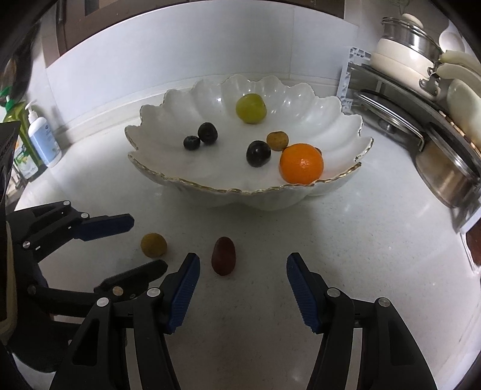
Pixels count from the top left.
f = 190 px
(1) Starting at the camera, which would the arm touch after the shorter straight move, the green fruit at [251, 108] or the round brown-yellow fruit at [153, 244]?
A: the green fruit
B: the round brown-yellow fruit
Solution: B: the round brown-yellow fruit
(2) Of the two ends of the x-interval covering the green fruit at [251, 108] and the round brown-yellow fruit at [153, 244], which, left or right, is set by the green fruit at [251, 108]?
A: left
B: right
Solution: B: right
(3) If the image were rotated 90 degrees clockwise, would the round brown-yellow fruit at [153, 244] be above or below the green fruit at [251, 108]?
A: above
B: below
Solution: A: above
